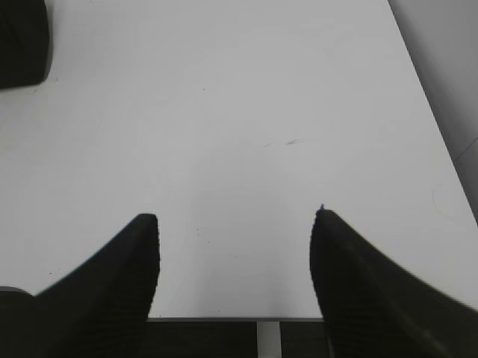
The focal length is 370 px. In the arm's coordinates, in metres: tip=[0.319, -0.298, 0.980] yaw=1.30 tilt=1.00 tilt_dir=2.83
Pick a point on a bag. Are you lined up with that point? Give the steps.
Bag: pixel (22, 41)
Going straight down, the gripper lands at: (218, 328)
Offset right in the image ≈ -0.180 m
Offset up in the image ≈ 0.233 m
Image right, in the arm's axes = (cos(yaw), sin(yaw)) = (cos(1.30), sin(1.30)) = (0.267, 0.964)
Image up, in the arm's axes = (-sin(yaw), cos(yaw)) = (-0.964, 0.267)
Move = offset right * image right + offset up * image up = -0.180 * (0.267, 0.964) + 0.233 * (-0.964, 0.267) = (-0.273, -0.111) m
Target = tip + move = (0.319, -0.298) + (-0.273, -0.111) = (0.046, -0.409) m
Length of the move = sqrt((-0.273)^2 + (-0.111)^2) = 0.295 m
Lined up (within 0.02 m)? 0.295 >= 0.02, so no
